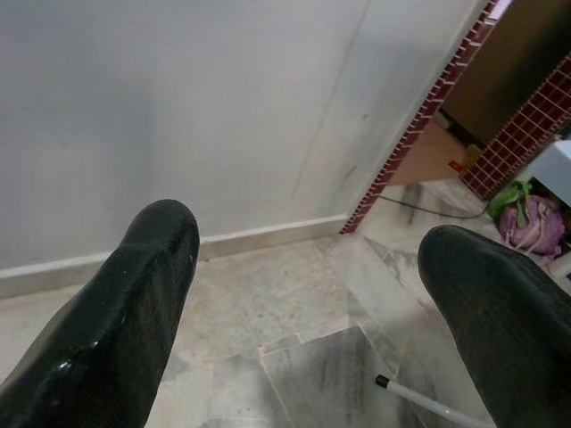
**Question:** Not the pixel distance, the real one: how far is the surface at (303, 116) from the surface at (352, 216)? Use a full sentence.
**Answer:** Going straight from the surface at (303, 116) to the surface at (352, 216) covers 0.470 m.

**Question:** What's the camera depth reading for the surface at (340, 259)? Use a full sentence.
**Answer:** Seen from the camera, the surface at (340, 259) lies at a depth of 1.157 m.

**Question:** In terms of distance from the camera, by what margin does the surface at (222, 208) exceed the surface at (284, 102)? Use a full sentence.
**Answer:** Measured from the camera, the surface at (222, 208) sits behind the surface at (284, 102) by 0.145 m.

